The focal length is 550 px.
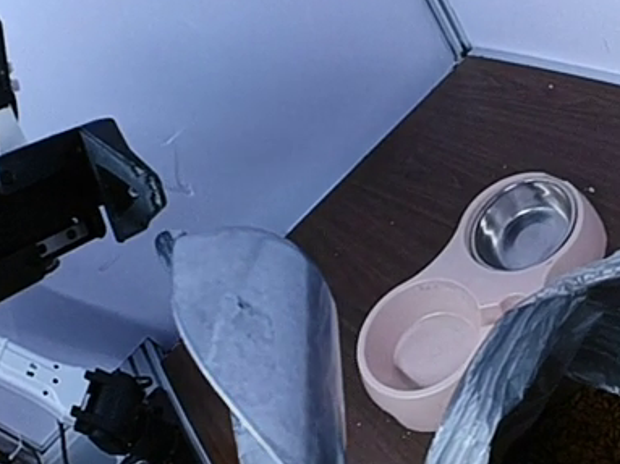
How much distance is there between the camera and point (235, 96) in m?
0.77

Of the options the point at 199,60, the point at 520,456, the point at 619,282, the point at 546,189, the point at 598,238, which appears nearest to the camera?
the point at 619,282

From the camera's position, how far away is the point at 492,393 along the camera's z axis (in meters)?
0.17

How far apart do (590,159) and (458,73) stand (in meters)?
0.33

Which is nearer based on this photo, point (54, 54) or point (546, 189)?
point (546, 189)

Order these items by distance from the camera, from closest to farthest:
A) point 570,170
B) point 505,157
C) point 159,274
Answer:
point 570,170 < point 505,157 < point 159,274

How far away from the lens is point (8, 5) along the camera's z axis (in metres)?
0.58

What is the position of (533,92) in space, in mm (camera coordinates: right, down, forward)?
(316, -195, 718)

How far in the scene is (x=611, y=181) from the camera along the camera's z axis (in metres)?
0.55

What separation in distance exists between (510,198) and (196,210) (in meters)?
0.45

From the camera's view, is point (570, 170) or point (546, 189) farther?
point (570, 170)

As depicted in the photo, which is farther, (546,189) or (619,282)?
(546,189)

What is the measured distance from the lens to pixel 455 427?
0.17 meters

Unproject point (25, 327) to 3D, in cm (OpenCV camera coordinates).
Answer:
(-42.5, 14.7, 74.0)

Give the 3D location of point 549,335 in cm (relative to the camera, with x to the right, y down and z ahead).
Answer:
(8.7, 3.9, 18.6)

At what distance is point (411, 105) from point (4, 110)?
0.73m

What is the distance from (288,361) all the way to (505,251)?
51.2cm

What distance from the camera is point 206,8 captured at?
0.70 m

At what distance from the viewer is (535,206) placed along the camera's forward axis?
0.56 m

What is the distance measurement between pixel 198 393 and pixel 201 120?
378 millimetres

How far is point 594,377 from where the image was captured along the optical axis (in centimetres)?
27.6

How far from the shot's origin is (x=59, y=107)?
657 millimetres

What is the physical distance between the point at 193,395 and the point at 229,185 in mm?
311
